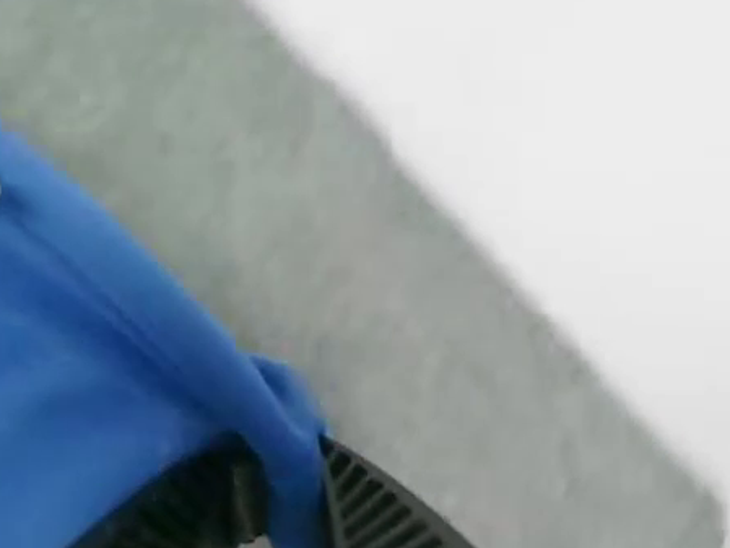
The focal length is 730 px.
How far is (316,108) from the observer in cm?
37.8

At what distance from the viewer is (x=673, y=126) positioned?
0.347m

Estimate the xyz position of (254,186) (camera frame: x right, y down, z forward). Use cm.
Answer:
(-5.2, -4.1, 34.2)

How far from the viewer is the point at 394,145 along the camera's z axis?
41.1 cm

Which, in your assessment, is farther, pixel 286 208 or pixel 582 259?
pixel 582 259

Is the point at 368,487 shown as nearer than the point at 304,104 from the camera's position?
Yes

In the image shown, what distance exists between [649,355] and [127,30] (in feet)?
1.171

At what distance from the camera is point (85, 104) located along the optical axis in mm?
294

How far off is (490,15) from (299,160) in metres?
0.109

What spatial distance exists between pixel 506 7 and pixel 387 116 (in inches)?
3.67

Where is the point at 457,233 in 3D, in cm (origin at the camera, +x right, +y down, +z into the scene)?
(5.4, -2.4, 43.2)

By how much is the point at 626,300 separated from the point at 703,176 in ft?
0.337

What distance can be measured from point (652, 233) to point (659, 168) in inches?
1.73

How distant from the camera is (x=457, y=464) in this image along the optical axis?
392mm

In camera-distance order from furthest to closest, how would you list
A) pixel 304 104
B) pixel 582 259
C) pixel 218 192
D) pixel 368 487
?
pixel 582 259
pixel 304 104
pixel 218 192
pixel 368 487

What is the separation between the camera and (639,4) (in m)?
0.313

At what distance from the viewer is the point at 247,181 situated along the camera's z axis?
339 mm

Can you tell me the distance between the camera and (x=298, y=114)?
0.368 m

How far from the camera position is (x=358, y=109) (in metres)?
0.399

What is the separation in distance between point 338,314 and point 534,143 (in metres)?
0.133

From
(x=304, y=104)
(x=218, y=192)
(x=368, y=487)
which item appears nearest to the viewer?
(x=368, y=487)

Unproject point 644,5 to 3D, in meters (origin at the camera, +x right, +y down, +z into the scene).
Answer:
(0.114, -0.109, 0.313)

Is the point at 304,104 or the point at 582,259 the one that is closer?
the point at 304,104
